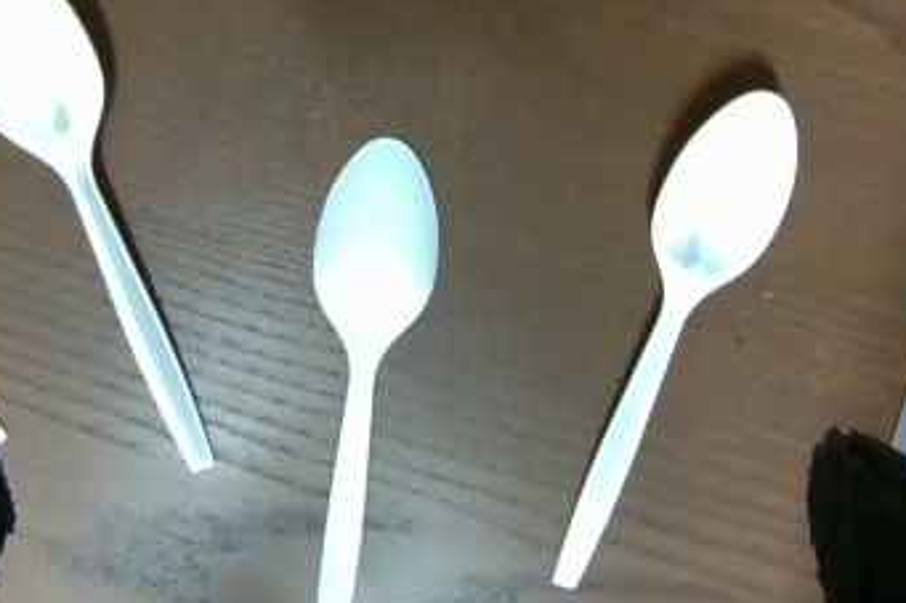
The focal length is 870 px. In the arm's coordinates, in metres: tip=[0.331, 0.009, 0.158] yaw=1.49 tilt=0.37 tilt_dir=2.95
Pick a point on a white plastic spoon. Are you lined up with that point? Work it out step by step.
White plastic spoon: pixel (375, 243)
Spot straight below the gripper: (369, 238)
Error right in the image ≈ 0.002 m
Error up in the image ≈ -0.001 m
Image right, in the arm's axes = (cos(yaw), sin(yaw)) = (cos(1.49), sin(1.49)) = (0.081, 0.997)
Image up, in the arm's axes = (-sin(yaw), cos(yaw)) = (-0.997, 0.081)
Move = error right × image right + error up × image up = 0.002 × (0.081, 0.997) + (-0.001) × (-0.997, 0.081) = (0.001, 0.002) m
New position = tip + move = (0.331, 0.009) + (0.001, 0.002) = (0.332, 0.011) m
Distance to move = √(0.001² + 0.002²) = 0.002 m
Lined up (within 0.02 m)? 0.002 < 0.02, so yes
